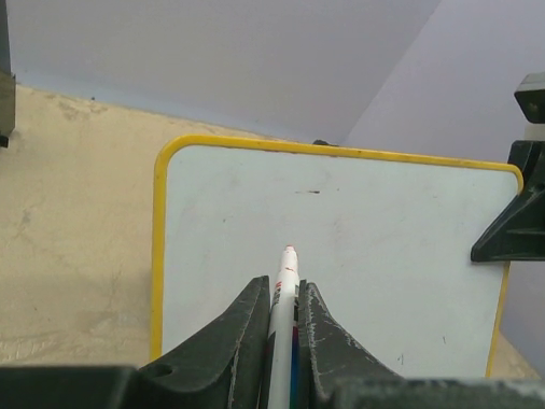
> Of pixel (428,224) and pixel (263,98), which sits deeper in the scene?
pixel (263,98)
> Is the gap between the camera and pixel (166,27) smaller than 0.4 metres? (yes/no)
no
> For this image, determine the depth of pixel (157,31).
~0.617 metres
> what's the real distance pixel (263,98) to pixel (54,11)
~0.360 metres
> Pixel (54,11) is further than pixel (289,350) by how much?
~0.429 metres
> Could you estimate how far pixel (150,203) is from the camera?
~0.494 metres
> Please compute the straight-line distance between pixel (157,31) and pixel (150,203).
~0.274 metres
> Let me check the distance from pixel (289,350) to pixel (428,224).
~0.224 metres
